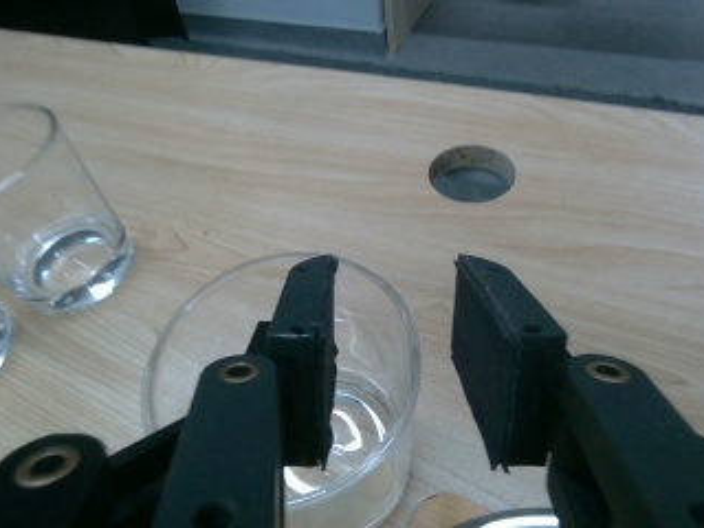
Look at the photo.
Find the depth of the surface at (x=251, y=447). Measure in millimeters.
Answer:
55
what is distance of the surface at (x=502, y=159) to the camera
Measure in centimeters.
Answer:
28.2
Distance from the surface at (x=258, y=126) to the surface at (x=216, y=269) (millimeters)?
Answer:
126
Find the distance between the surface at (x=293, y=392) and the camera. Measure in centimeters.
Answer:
7.6
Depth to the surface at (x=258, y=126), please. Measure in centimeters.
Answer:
33.5
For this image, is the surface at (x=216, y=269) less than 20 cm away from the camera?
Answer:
No.
